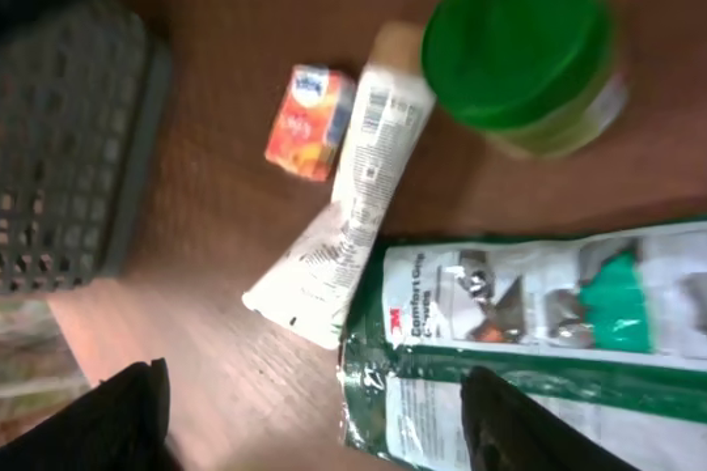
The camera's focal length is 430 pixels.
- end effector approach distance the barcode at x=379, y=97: 183 mm
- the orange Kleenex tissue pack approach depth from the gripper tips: 248 mm
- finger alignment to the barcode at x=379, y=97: right: 42 mm and up: 41 mm
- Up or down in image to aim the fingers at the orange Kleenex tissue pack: up
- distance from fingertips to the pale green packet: 165 mm
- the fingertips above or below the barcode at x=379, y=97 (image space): below
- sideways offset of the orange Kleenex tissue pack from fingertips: right: 6 mm
